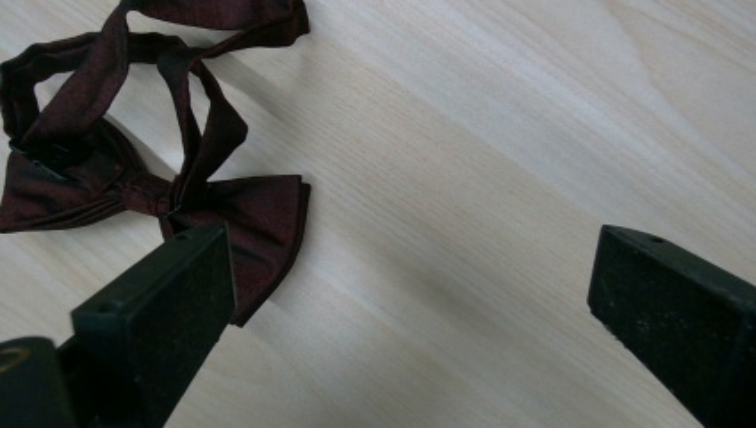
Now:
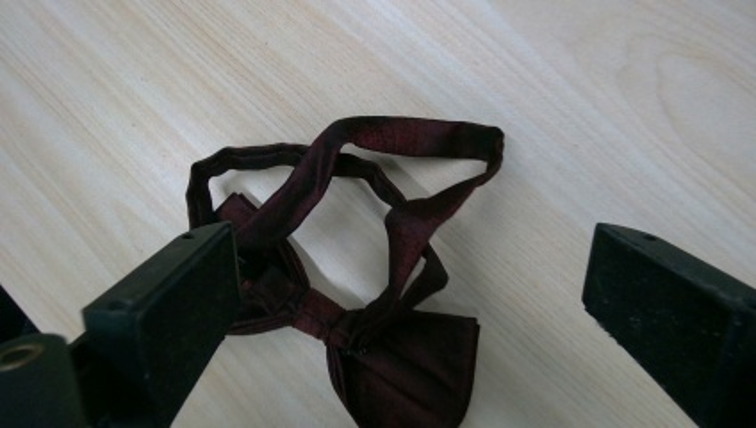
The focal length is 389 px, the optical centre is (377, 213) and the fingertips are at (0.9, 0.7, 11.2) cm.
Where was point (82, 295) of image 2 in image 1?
out of view
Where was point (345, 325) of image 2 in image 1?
[168, 193]
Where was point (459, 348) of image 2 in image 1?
[286, 204]
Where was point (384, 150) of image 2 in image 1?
[183, 22]
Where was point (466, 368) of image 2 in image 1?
[293, 220]
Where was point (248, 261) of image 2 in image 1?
[71, 150]
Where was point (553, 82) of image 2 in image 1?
out of view
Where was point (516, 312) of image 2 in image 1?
[342, 168]
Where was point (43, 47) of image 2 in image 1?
out of view
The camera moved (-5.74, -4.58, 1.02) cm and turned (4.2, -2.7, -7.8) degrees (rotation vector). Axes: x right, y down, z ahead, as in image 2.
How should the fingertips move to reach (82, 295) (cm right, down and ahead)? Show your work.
Same point in image 1: out of view, so can't triangulate
Estimated depth ≈ 17.3 cm
Right of the camera = (x - centre x) × depth / focal length = (82 - 377) × 17.3 / 389 = -13.1 cm
Down from the camera = (y - centre y) × depth / focal length = (295 - 213) × 17.3 / 389 = 3.6 cm
Offset = (right, down, depth) - fingertips = (-13.1, 3.6, 17.3) - (0.9, 0.7, 11.2) = (-14.0, 2.9, 6.1) cm
Is that point where the fingertips would close? no
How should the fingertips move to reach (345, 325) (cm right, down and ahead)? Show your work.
Same point in image 1: (168, 193)
Lens distortion: small
With the camera's turn undone = (168, 193) rotated by (-4.2, 2.7, 7.8) degrees = (194, 195)
Shift in x = 194 - 345 = -151 px
Pixels from centre = 194 - 377 = -183 px
Depth = (focal length × move right - pixels from centre × move ahead) / shift = (389 × (-5.74) - (-183) × 1.02) / (-151) = (-2232.86 - (-186.66)) / (-151) = -2046.2 / (-151) = 13.6 cm
Right of the camera = (x - centre x) × depth / focal length = (345 - 377) × 13.6 / 389 = -1.1 cm
Down from the camera = (y - centre y) × depth / focal length = (325 - 213) × 13.6 / 389 = 3.9 cm
Offset = (right, down, depth) - fingertips = (-1.1, 3.9, 13.6) - (0.9, 0.7, 11.2) = (-2.0, 3.2, 2.4) cm
Is that point where the fingertips would close? no
